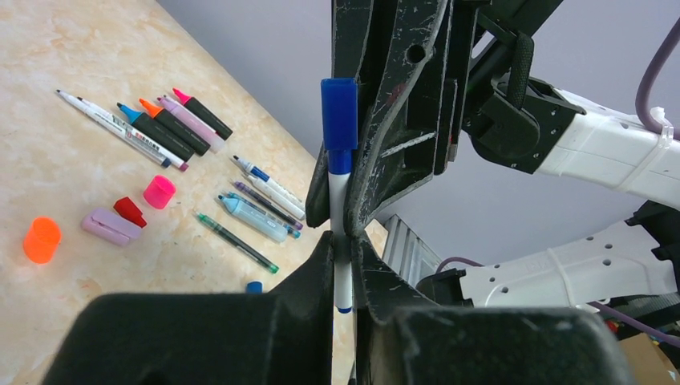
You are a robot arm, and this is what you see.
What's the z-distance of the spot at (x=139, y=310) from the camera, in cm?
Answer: 3.4 centimeters
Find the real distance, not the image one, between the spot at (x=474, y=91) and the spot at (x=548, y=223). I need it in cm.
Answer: 54.4 centimeters
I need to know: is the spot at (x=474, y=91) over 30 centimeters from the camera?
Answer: no
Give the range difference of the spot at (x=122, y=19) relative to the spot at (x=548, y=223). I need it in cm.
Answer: -16.6 centimeters
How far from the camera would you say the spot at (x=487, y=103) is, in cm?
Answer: 23.7 centimeters
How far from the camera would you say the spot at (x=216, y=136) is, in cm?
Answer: 48.5 centimeters
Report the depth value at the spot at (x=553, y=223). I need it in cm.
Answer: 67.5 centimeters
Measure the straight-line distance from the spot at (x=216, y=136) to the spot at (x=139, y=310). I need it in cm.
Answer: 48.7 centimeters
